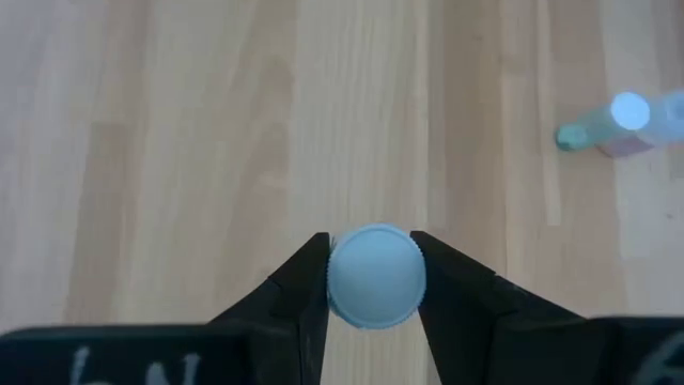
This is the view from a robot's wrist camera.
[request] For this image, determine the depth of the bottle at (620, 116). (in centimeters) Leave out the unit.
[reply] 23
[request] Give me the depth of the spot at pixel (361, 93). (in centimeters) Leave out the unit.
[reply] 24
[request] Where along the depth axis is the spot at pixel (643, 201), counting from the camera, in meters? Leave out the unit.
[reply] 0.28
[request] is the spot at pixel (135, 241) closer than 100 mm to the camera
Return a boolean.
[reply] False
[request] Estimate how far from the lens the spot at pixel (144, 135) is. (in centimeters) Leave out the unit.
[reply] 23
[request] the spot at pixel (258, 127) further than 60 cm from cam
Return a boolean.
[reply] False
